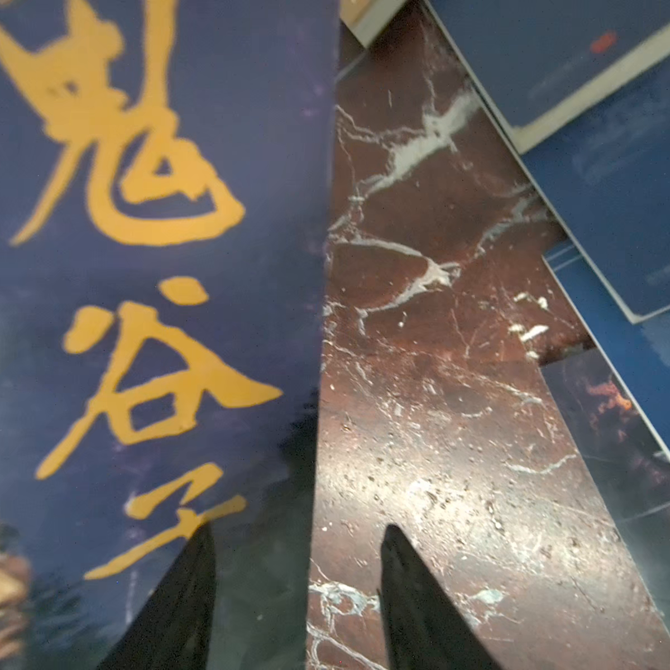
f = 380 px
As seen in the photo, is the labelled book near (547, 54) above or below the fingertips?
above
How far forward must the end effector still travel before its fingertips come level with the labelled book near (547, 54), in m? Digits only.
0.130
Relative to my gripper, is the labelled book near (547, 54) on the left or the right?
right
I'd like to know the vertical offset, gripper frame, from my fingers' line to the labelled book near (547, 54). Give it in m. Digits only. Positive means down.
-0.114
